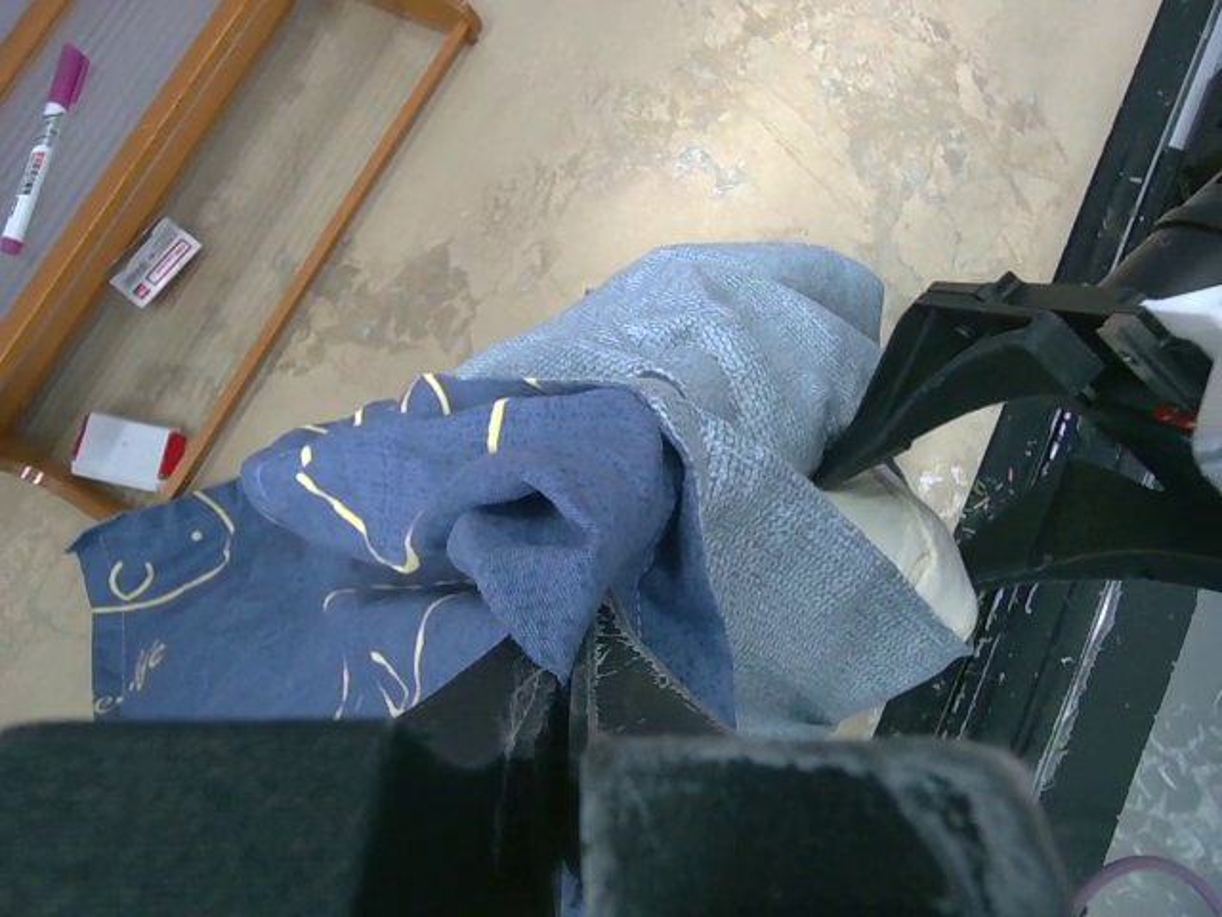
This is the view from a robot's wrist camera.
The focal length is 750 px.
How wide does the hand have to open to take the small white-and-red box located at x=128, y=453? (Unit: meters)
My estimate is 0.05 m.
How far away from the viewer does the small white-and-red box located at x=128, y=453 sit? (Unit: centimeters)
Roughly 56 cm.
